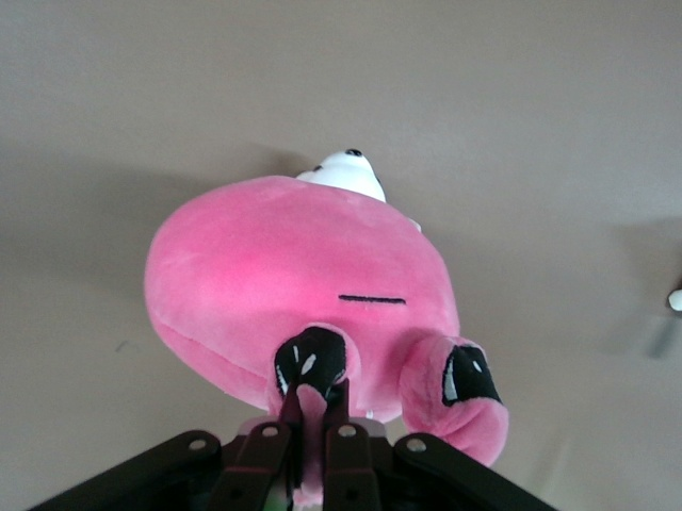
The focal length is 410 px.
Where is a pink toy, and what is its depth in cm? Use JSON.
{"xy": [282, 281], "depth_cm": 19.5}
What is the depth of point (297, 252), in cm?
20.4
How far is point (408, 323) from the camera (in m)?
0.191
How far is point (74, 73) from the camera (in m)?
0.431
